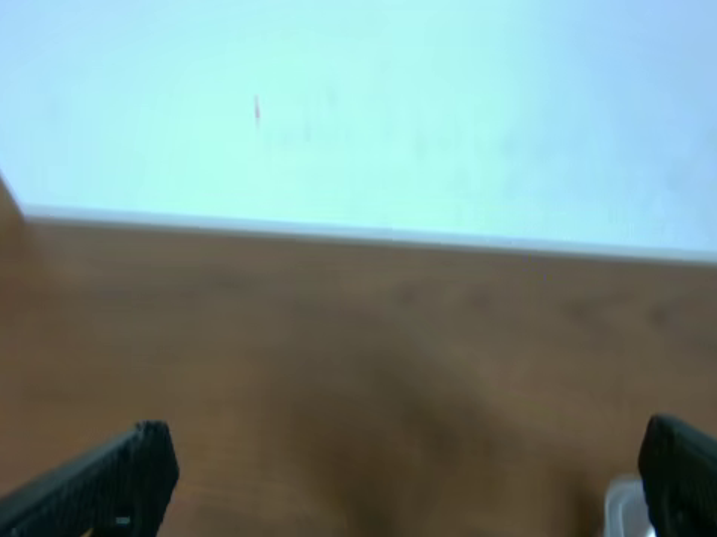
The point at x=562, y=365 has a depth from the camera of 485 millimeters.
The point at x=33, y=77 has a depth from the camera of 562 millimeters.
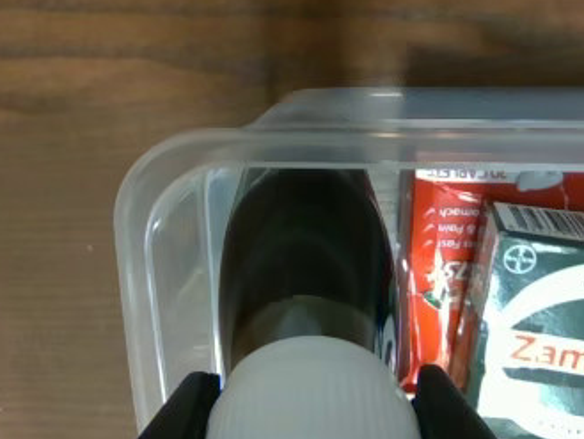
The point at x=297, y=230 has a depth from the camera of 113 millimeters.
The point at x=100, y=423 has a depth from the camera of 263 millimeters.
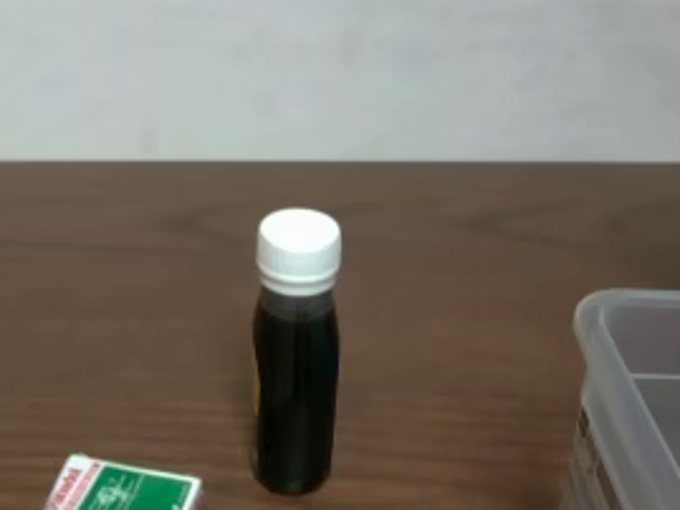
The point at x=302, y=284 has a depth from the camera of 289 millimeters.
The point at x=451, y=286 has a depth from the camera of 481 millimeters.
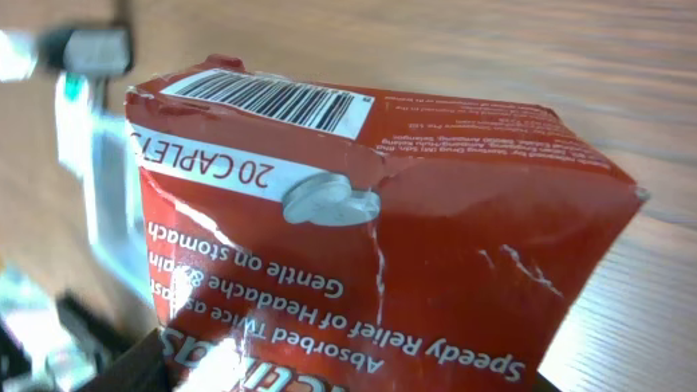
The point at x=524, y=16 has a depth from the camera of 225 millimeters.
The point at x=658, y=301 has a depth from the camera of 234 millimeters.
